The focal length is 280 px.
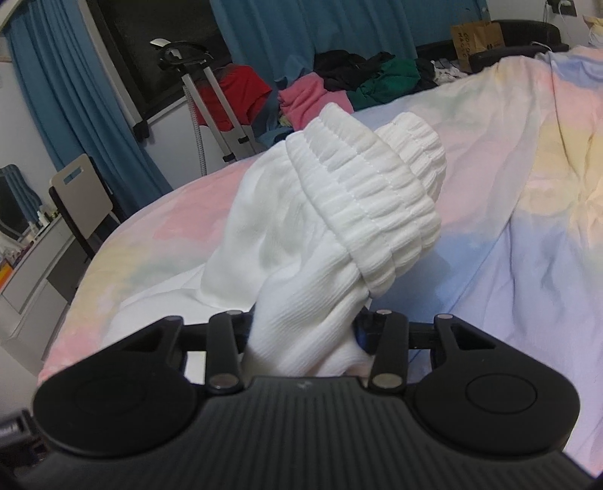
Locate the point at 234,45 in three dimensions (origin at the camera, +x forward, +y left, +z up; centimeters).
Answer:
(114.9, 37.0, 98.1)

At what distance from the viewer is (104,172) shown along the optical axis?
4.982ft

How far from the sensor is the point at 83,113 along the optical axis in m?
1.273

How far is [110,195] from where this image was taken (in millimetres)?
1293

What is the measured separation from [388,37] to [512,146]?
1.246 m

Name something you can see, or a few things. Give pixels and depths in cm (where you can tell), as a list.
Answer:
- desk [45, 241]
- ribbed elastic waistband [361, 196]
- cardboard box [476, 39]: 84.6 cm
- metal stand [206, 112]: 97.0 cm

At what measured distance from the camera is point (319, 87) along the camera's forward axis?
112.9 centimetres

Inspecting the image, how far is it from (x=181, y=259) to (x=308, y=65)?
126.0cm

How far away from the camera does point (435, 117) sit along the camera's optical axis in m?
0.381

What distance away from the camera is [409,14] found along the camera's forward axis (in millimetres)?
1025

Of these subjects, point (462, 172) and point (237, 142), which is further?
point (237, 142)

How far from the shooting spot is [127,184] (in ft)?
5.252

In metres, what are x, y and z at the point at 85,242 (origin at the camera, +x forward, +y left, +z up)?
(1.055, 1.081, -0.016)

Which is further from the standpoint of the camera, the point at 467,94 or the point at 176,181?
the point at 176,181

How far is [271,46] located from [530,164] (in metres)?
1.365

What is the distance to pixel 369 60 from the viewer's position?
3.282 ft

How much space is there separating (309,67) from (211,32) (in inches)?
25.01

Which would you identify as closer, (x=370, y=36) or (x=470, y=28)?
(x=470, y=28)
